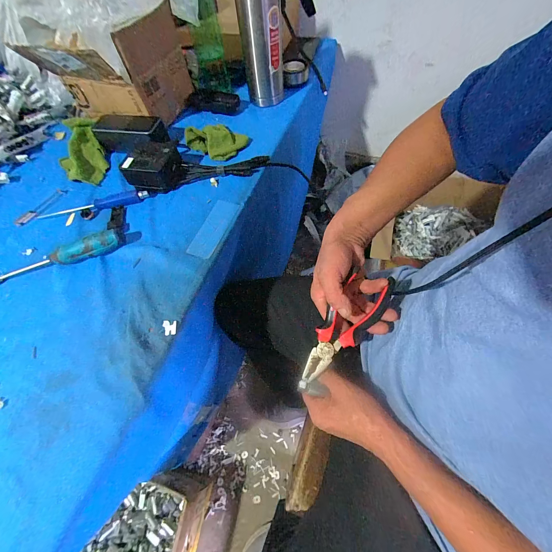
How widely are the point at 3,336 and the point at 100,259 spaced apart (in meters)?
0.155

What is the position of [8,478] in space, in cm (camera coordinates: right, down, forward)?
(-28.1, 21.3, 27.5)

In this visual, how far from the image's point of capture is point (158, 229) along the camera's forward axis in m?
0.420

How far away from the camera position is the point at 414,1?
23.65 inches

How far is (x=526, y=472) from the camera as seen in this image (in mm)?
197

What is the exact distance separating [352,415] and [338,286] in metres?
0.148

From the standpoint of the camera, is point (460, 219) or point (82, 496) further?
point (460, 219)

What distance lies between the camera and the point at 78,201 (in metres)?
0.461

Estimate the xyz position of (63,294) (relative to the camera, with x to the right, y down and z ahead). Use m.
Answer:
(-0.304, 0.026, 0.373)

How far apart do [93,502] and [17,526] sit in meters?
0.062

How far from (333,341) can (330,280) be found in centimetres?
8.0

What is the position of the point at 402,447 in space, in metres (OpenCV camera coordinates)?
(0.130, 0.176, 0.269)

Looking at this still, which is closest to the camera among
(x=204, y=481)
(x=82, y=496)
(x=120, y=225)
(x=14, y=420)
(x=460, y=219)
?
(x=82, y=496)

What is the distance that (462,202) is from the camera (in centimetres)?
91.1

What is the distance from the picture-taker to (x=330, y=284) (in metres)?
0.313

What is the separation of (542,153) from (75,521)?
1.726 feet

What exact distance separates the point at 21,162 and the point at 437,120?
754mm

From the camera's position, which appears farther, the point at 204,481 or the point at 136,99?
the point at 204,481

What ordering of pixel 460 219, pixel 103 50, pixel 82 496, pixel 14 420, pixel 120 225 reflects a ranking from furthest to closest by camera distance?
pixel 460 219 > pixel 103 50 > pixel 120 225 > pixel 14 420 > pixel 82 496

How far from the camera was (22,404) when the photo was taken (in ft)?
1.006

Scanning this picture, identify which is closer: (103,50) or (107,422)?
(107,422)

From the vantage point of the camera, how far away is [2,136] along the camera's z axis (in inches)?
20.25

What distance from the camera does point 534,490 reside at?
7.53 inches
